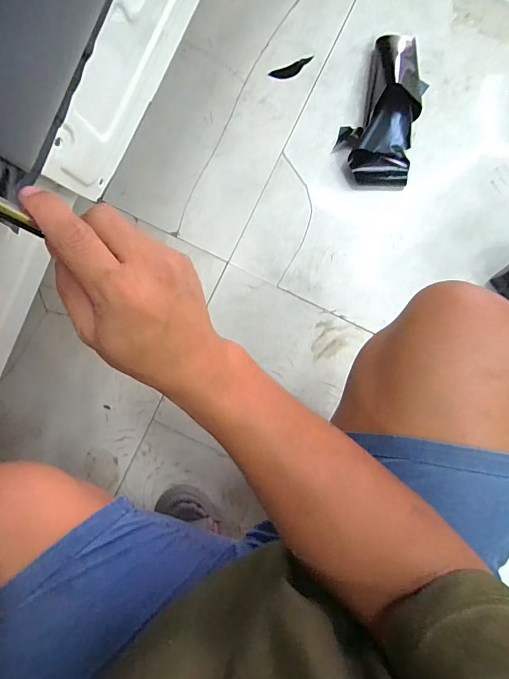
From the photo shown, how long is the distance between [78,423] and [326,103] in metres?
0.750

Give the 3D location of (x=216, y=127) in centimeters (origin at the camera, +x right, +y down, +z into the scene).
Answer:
(-7.1, -38.9, 71.0)

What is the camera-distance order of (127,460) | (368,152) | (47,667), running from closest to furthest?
(47,667) < (368,152) < (127,460)

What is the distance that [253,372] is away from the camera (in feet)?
0.890

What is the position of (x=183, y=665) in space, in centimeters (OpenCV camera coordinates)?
(-4.6, 21.2, 25.1)

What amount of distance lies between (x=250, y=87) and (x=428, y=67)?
1.030 ft

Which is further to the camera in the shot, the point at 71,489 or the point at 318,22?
the point at 318,22

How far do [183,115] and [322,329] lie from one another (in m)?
0.467

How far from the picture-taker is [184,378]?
243 millimetres

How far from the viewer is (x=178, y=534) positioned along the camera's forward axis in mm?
421

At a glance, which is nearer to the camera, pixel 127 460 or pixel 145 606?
pixel 145 606

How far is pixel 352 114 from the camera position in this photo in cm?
68.1

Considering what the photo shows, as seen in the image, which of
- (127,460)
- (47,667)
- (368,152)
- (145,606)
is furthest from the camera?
(127,460)

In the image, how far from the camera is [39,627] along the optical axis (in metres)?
0.309

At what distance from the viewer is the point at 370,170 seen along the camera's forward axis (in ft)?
2.157

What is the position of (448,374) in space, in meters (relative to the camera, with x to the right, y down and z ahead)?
(0.157, 0.028, 0.313)

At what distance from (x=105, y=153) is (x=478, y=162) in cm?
63.2

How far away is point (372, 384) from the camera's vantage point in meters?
0.360

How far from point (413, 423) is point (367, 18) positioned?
2.422ft

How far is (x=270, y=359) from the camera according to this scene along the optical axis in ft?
2.324

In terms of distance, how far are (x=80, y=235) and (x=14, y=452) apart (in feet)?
2.357

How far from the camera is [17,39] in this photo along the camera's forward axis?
0.244 metres

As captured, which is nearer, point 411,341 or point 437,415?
point 437,415
